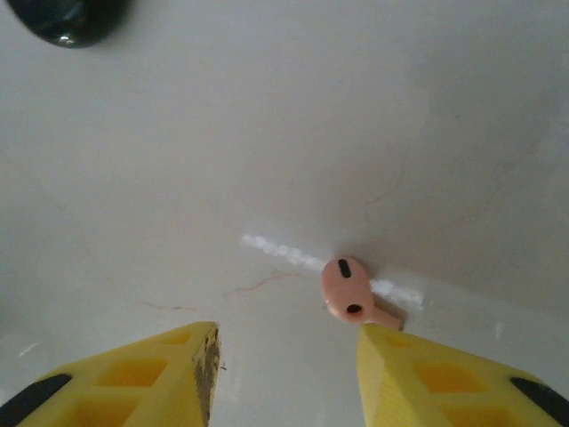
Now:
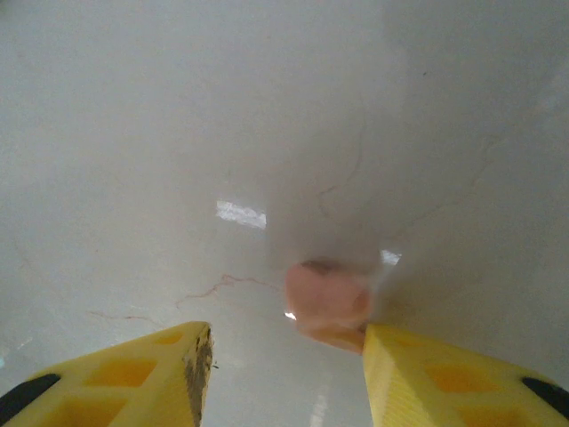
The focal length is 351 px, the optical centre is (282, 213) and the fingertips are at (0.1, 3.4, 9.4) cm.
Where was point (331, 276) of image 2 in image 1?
[368, 272]
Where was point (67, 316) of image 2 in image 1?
[117, 305]
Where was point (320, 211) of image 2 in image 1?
[363, 218]
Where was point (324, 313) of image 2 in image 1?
[360, 304]
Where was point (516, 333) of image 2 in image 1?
[518, 328]
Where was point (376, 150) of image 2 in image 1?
[411, 171]
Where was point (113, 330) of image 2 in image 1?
[159, 319]
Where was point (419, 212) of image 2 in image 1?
[445, 221]
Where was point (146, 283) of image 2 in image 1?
[197, 277]
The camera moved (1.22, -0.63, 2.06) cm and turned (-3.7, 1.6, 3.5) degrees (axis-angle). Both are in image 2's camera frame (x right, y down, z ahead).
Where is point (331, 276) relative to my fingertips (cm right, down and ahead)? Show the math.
Same point in image 1: (368, 272)
Lens distortion: small
Corrected for the turn = (368, 272) rotated by (3.7, -1.6, -3.5) degrees = (360, 244)
Parallax in y = 244 - 276 = -32 px
Pixels from centre = 244 - 213 = 31 px
Depth = (focal length * move down - pixels from centre * move ahead) / parallax = (351 * (-0.63) - 31 * 2.06) / (-32) = (-221.13 - 63.86) / (-32) = -284.99 / (-32) = 8.9 cm
Right of the camera = (x - centre x) * depth / focal length = (331 - 282) * 8.9 / 351 = 1.2 cm
Down from the camera = (y - centre y) * depth / focal length = (276 - 213) * 8.9 / 351 = 1.6 cm
Offset = (right, down, depth) - fingertips = (1.2, 1.6, 8.9) - (0.1, 3.4, 9.4) = (1.1, -1.8, -0.5) cm
If I closed now, would that point be between the fingertips? maybe
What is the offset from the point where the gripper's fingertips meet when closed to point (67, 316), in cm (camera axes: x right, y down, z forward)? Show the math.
Same point in image 1: (117, 305)
Lens distortion: small
Corrected for the turn = (117, 305) rotated by (3.7, -1.6, -3.5) degrees = (113, 292)
Parallax in x = 113 - 67 = 46 px
Pixels from centre = 113 - 282 = -169 px
Depth = (focal length * move right - pixels from centre * move ahead) / parallax = (351 * 1.22 - (-169) * 2.06) / 46 = (428.22 - (-348.14)) / 46 = 776.36 / 46 = 16.9 cm
Right of the camera: about -10.5 cm
Down from the camera: about 5.0 cm
Offset = (right, down, depth) - fingertips = (-10.5, 5.0, 16.9) - (0.1, 3.4, 9.4) = (-10.6, 1.6, 7.5) cm
If I closed now, would that point be between the fingertips? no
